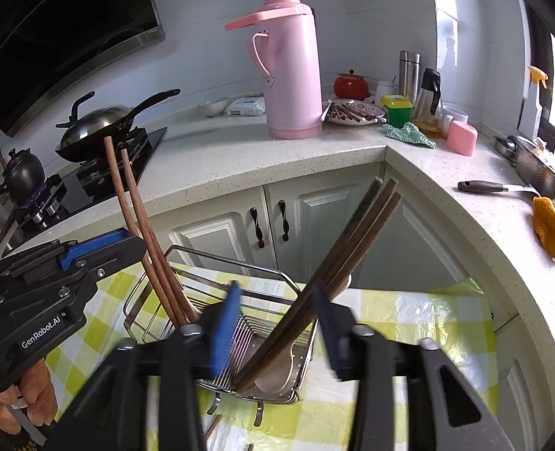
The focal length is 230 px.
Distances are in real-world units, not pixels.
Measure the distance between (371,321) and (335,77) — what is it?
97.8 centimetres

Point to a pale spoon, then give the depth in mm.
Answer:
(276, 371), 188 mm

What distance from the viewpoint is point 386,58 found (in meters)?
0.547

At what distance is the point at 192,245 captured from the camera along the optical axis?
51.5 centimetres

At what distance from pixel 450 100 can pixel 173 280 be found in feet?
2.666

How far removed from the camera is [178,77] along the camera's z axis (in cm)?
69.3

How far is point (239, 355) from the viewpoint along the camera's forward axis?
212 mm

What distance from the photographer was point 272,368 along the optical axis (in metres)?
0.190

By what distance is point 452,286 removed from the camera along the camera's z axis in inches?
11.57

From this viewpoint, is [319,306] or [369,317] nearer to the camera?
[319,306]

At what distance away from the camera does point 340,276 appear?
0.125 meters

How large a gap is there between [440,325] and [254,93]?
0.964m

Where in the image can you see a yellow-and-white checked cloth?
[404, 320]

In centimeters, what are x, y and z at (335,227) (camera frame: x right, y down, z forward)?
(15.8, 0.5, 60.5)

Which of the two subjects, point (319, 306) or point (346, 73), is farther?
point (346, 73)

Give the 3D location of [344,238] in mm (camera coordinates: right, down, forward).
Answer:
(37, 7, 121)

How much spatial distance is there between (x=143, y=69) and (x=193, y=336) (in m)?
0.989

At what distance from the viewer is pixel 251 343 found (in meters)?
0.230

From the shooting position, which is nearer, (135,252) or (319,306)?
(319,306)
